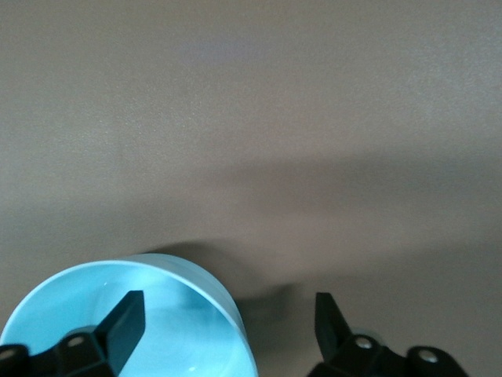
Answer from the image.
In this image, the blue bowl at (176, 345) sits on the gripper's left.
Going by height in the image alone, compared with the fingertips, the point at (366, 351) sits lower.
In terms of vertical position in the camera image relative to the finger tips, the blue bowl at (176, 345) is further down.
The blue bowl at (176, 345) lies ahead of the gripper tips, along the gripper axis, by 0.4 in.
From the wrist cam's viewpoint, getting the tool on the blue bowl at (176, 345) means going down.
